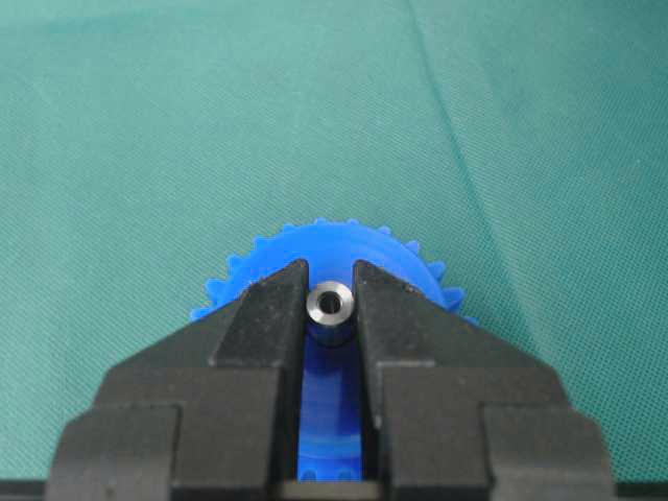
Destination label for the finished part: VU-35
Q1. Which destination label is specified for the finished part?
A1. VU-35

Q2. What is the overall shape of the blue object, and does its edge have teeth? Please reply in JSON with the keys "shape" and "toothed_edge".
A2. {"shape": "round", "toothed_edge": true}

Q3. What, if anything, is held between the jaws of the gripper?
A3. A small metallic cylinder

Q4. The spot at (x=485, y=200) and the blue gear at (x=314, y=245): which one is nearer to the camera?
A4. the blue gear at (x=314, y=245)

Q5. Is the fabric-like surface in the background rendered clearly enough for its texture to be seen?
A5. Yes, its fine woven texture is visible.

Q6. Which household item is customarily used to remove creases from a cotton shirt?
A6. A clothes iron

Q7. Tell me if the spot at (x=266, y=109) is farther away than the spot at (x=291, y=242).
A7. yes

